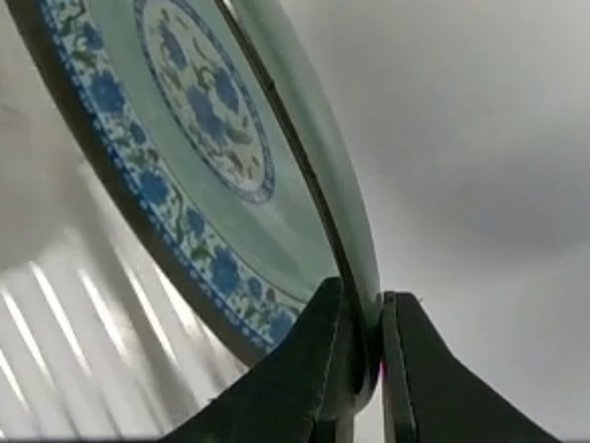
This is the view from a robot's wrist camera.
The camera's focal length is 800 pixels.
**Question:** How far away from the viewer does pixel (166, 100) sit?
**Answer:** 21.8 cm

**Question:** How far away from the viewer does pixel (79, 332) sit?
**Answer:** 47.0 cm

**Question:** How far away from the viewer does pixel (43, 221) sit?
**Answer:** 36.1 cm

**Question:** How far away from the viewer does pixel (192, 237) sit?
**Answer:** 22.9 cm

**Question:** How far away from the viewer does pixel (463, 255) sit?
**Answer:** 33.4 cm

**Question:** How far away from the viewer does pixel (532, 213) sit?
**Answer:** 31.5 cm

